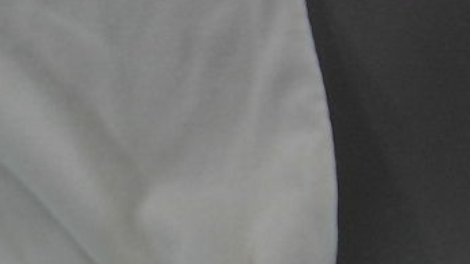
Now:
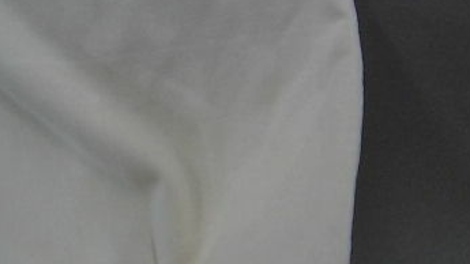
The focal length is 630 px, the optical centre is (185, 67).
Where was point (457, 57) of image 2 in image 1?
out of view
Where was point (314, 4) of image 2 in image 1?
out of view
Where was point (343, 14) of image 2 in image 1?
out of view
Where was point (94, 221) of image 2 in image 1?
out of view
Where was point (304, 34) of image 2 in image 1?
out of view
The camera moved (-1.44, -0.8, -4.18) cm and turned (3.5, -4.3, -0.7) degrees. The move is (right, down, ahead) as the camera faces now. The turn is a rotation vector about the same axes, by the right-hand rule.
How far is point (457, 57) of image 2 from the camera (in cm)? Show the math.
Same point in image 1: out of view, so can't triangulate
Depth ≈ 18.3 cm
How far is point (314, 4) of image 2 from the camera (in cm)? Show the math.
Same point in image 1: out of view, so can't triangulate
Depth ≈ 18.5 cm
